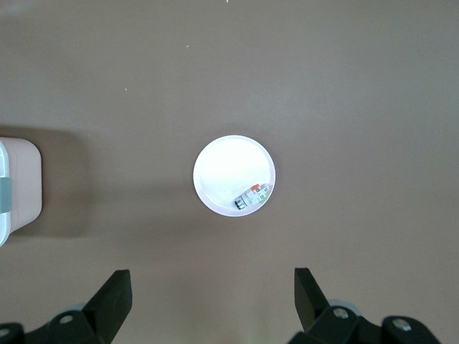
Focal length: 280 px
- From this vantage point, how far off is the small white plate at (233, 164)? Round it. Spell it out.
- sixty-three centimetres
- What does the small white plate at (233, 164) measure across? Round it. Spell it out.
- eighteen centimetres
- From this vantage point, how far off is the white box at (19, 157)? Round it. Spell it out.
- fifty-five centimetres
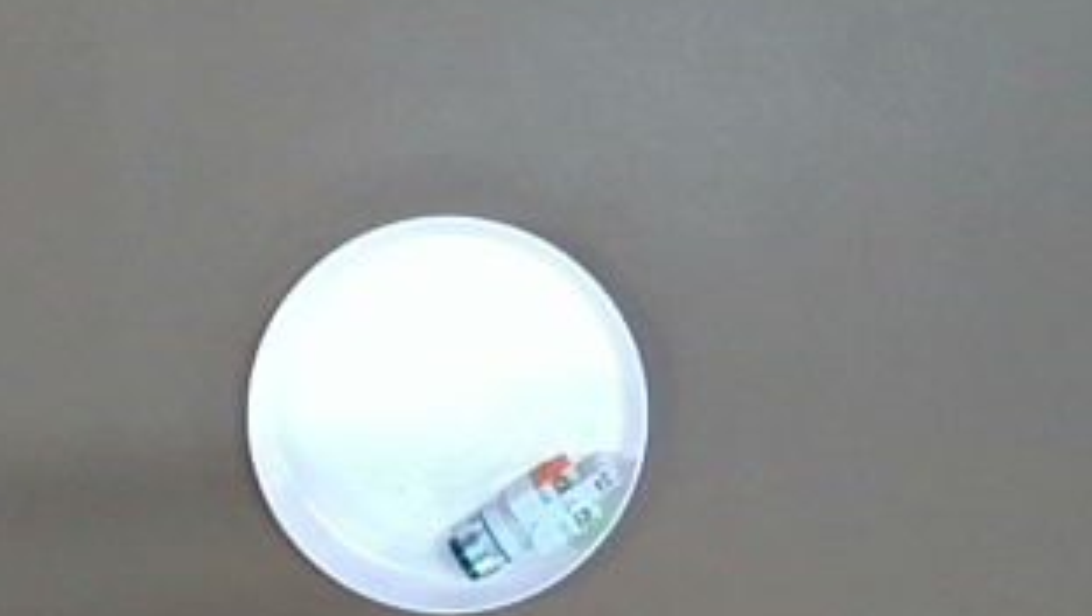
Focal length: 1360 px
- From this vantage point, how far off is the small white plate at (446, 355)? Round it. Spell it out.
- sixty-three centimetres
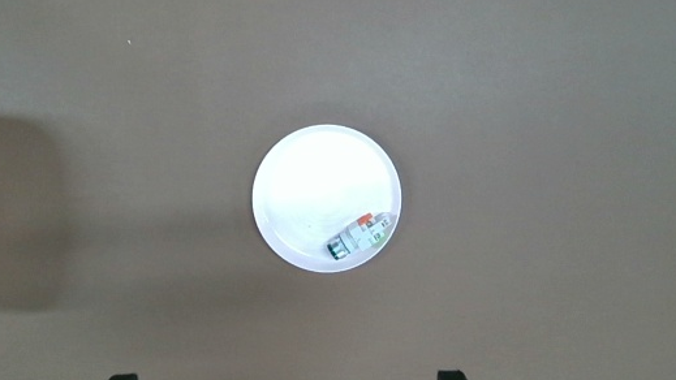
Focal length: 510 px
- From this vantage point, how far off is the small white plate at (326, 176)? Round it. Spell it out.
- sixty-three centimetres
